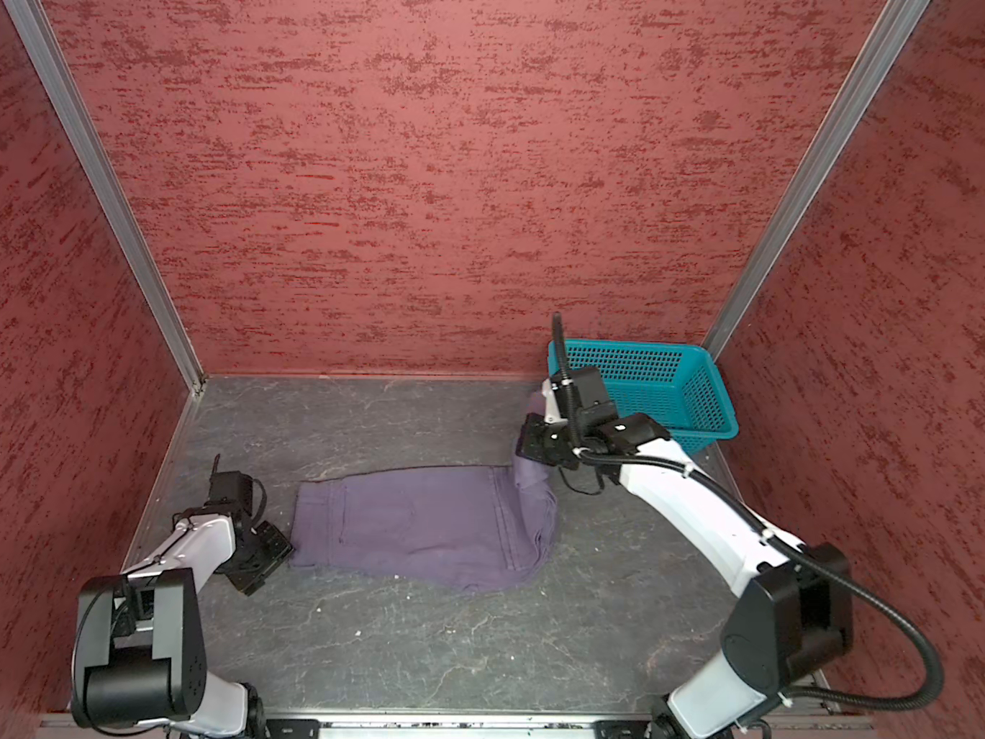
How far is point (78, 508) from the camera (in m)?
0.852
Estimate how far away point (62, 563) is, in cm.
82.0
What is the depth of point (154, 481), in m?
1.108
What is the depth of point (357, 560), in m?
0.918
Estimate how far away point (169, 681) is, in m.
0.441
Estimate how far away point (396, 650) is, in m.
0.847
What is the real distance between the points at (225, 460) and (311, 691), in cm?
50.2
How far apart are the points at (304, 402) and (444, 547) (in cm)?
48.6
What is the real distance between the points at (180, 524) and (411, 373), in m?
0.736
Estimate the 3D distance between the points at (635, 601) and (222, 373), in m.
1.028
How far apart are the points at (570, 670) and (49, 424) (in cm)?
89.1
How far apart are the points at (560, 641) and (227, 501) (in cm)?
57.6
